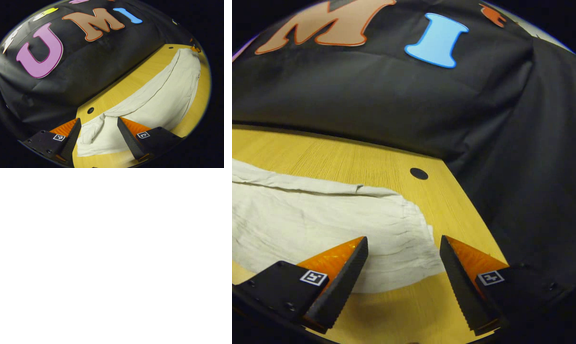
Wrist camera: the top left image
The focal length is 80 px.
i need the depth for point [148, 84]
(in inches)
The camera is 12 inches from point [148, 84].
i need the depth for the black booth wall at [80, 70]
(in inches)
The camera is 14 inches from the black booth wall at [80, 70].
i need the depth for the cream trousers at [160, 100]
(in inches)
The camera is 9 inches from the cream trousers at [160, 100].
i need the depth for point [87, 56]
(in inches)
The camera is 13 inches from point [87, 56].
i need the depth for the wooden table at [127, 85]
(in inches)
The camera is 17 inches from the wooden table at [127, 85].
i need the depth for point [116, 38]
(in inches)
The camera is 14 inches from point [116, 38].
